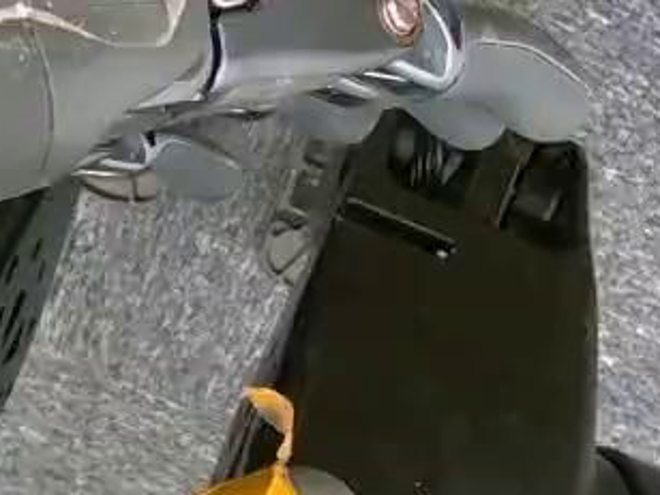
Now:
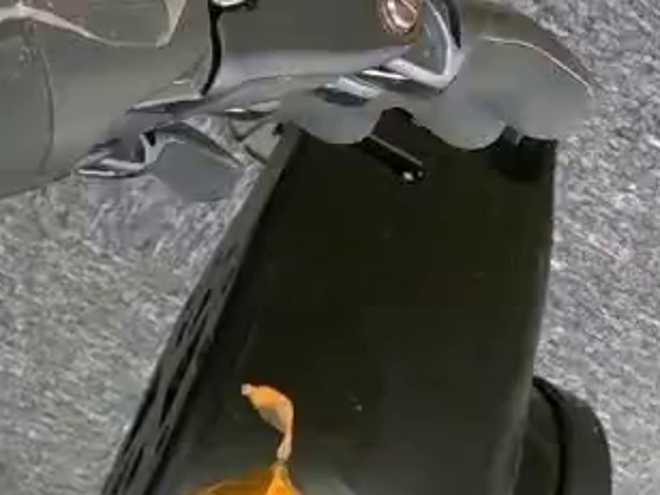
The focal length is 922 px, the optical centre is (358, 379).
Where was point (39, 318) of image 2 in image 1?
[99, 471]
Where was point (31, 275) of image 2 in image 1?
[89, 429]
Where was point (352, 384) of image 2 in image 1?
[407, 462]
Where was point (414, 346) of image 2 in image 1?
[467, 418]
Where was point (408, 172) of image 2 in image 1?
[440, 250]
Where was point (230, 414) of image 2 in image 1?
out of view
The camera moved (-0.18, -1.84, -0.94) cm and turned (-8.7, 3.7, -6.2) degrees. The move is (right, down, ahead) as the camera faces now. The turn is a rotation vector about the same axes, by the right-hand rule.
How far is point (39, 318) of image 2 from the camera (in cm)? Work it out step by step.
Same point in image 1: (99, 471)
Lens distortion: small
Without the rotation = (99, 471) rotated by (8.7, -3.7, 6.2) degrees = (33, 299)
Shift in y = 299 − 318 = -19 px
Pixels from centre = 299 − 379 = -80 px
Depth = (focal length × move down − pixels from centre × move ahead) / shift = (922 × (-1.84) − (-80) × (-0.94)) / (-19) = (-1696.48 − 75.2) / (-19) = -1771.68 / (-19) = 93.2 cm
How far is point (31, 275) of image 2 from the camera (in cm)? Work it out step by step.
Same point in image 1: (89, 429)
Lens distortion: small
Without the rotation = (89, 429) rotated by (8.7, -3.7, 6.2) degrees = (25, 255)
Shift in y = 255 − 275 = -20 px
Pixels from centre = 255 − 379 = -124 px
Depth = (focal length × move down − pixels from centre × move ahead) / shift = (922 × (-1.84) − (-124) × (-0.94)) / (-20) = (-1696.48 − 116.56) / (-20) = -1813.04 / (-20) = 90.7 cm
